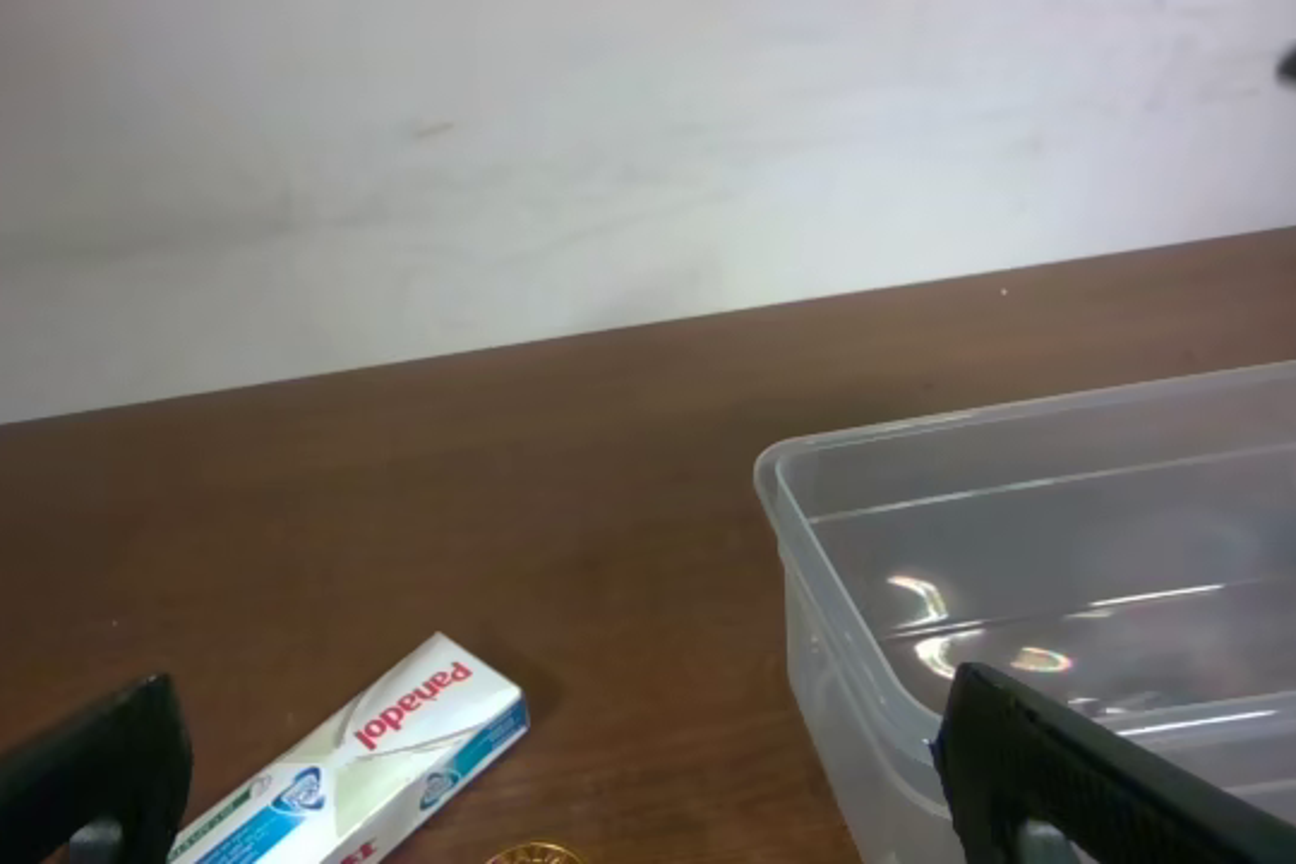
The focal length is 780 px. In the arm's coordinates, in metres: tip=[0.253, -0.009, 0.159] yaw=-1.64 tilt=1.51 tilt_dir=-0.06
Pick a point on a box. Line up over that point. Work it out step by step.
Box: pixel (366, 745)
Going straight down, the gripper lands: below the picture
Offset right in the picture: about -0.088 m
Offset up in the picture: about 0.110 m
Picture right, in the arm's axes = (cos(yaw), sin(yaw)) = (cos(-1.64), sin(-1.64)) = (-0.069, -0.998)
Picture up, in the arm's axes = (-sin(yaw), cos(yaw)) = (0.998, -0.069)
Move = offset right * picture right + offset up * picture up = -0.088 * (-0.069, -0.998) + 0.110 * (0.998, -0.069) = (0.116, 0.080) m
New position = tip + move = (0.253, -0.009) + (0.116, 0.080) = (0.369, 0.071) m
Length of the move = sqrt(0.116^2 + 0.080^2) = 0.141 m
Lined up already (within 0.02 m)? 0.141 >= 0.02, so no
